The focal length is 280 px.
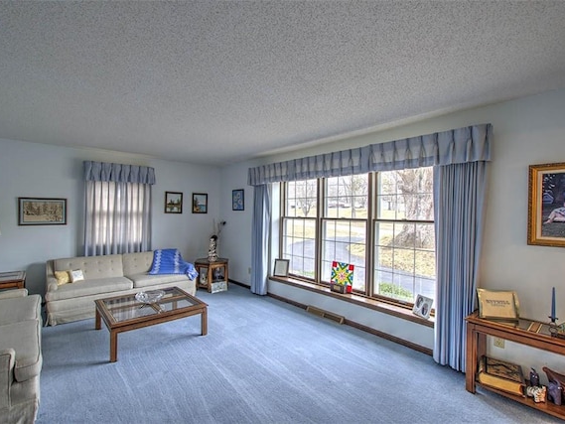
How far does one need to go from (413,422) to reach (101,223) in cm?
465

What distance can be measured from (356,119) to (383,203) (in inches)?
43.5

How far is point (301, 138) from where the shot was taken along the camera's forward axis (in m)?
3.59

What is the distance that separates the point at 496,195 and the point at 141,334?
149 inches

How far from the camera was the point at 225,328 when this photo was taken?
335cm

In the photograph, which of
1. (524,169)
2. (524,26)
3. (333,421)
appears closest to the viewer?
(524,26)

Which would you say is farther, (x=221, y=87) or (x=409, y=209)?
(x=409, y=209)

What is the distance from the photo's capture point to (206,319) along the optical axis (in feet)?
10.3

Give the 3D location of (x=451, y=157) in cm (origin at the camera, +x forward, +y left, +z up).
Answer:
(261, -152, 50)

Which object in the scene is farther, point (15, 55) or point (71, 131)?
point (71, 131)

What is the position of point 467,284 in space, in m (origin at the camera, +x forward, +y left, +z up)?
(2.53, -1.61, -0.63)

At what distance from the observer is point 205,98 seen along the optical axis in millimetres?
2318

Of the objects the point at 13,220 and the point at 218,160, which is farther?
the point at 218,160

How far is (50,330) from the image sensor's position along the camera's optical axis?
315 centimetres

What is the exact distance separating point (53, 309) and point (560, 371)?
4.92 metres

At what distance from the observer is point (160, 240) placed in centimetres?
509

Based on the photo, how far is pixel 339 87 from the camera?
2.13 m

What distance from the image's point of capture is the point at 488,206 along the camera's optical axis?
2514 millimetres

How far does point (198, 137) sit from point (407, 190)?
2585mm

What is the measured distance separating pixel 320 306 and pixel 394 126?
246 centimetres

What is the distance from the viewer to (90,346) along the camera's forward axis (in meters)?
2.81

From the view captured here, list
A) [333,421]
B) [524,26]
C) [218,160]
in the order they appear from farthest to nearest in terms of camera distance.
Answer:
[218,160] > [333,421] > [524,26]

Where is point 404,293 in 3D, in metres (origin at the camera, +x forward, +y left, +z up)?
(3.24, -1.37, -0.92)
